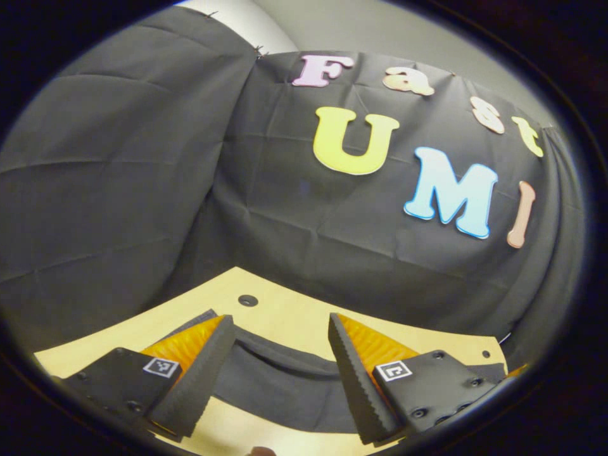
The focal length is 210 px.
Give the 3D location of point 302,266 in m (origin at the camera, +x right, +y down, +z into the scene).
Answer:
(-0.006, 0.212, 0.953)

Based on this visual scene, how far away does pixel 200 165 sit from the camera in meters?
1.036

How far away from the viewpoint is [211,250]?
1.218 m

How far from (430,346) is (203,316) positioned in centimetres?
74.3

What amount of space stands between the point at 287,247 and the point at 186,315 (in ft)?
2.044

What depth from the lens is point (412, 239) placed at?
757 millimetres

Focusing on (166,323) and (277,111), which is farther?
(277,111)

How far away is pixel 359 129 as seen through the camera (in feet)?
2.628

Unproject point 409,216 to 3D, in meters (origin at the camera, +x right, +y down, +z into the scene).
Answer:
(0.438, -0.056, 0.759)

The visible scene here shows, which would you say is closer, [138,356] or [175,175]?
[138,356]

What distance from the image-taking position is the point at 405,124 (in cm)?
71.6

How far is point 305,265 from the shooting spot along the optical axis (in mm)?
946

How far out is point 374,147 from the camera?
0.782 metres

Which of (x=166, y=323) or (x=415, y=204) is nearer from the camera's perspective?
(x=166, y=323)

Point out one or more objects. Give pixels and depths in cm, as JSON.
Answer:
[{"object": "black cloth wall", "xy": [132, 190], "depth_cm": 67.0}, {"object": "jeans", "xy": [278, 383], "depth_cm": 29.0}]

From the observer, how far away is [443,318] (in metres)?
0.708

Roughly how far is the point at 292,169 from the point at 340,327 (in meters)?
0.914

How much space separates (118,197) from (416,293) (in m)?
1.413
